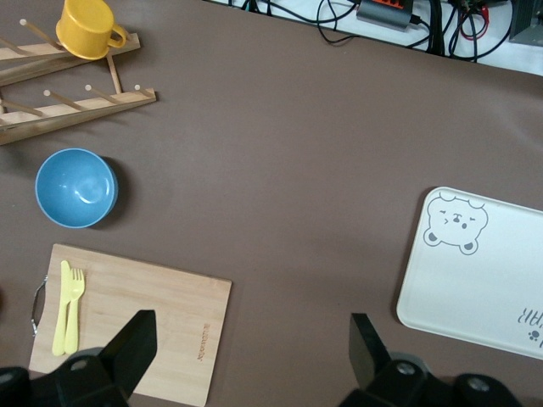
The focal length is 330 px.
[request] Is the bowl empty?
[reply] Yes, it's empty.
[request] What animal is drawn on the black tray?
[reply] The tray is white; it shows a bear.
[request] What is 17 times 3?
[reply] 51
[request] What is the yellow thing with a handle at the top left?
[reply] It is a yellow mug.
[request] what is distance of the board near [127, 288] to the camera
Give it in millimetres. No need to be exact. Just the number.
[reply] 592
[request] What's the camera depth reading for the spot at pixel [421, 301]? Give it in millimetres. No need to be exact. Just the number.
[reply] 605
